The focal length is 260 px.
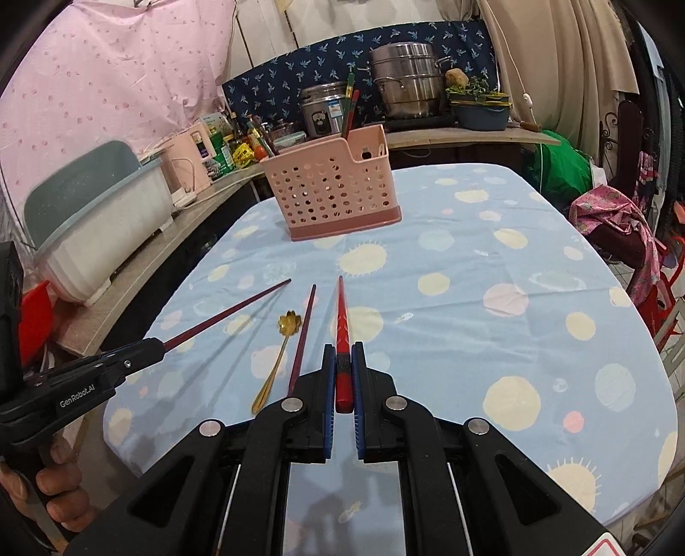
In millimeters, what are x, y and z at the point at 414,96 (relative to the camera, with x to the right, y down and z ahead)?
(261, -710, 773)

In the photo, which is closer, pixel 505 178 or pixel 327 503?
pixel 327 503

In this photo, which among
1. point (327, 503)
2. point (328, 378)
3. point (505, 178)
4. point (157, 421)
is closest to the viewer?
point (328, 378)

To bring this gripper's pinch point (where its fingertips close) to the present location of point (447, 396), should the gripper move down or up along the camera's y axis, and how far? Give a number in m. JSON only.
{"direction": "down", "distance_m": 0.046}

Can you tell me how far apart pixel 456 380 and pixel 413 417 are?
0.14 metres

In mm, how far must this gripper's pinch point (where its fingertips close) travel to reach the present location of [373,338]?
116

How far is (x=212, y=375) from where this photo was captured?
25.4 cm

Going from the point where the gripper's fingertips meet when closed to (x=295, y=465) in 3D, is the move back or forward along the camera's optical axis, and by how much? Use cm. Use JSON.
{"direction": "forward", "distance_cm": 3.6}

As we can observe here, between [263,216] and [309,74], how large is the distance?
1014 mm

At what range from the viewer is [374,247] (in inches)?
13.78

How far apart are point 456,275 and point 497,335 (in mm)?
90

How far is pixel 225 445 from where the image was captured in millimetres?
60

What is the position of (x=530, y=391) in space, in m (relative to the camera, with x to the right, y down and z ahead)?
(0.142, 0.079, 0.155)

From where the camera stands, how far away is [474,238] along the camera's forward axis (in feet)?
1.02

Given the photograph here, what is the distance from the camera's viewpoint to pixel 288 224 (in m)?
0.42

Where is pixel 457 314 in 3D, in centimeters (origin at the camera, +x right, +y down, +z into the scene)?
(10.6, 2.6, 23.2)

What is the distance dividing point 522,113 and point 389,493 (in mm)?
1429

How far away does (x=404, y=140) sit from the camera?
0.72 meters

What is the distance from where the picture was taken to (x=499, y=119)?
66.9cm

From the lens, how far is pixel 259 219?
57.5cm

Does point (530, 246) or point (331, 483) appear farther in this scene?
point (530, 246)

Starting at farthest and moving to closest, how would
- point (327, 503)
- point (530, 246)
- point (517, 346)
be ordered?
point (530, 246)
point (517, 346)
point (327, 503)

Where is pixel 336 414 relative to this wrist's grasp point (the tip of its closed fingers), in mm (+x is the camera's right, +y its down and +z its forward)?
(-7, 64, 63)

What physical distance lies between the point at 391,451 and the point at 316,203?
36.9 centimetres

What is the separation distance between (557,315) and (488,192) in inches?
11.38

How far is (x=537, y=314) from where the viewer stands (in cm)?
20.1

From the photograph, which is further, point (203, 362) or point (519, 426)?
point (203, 362)
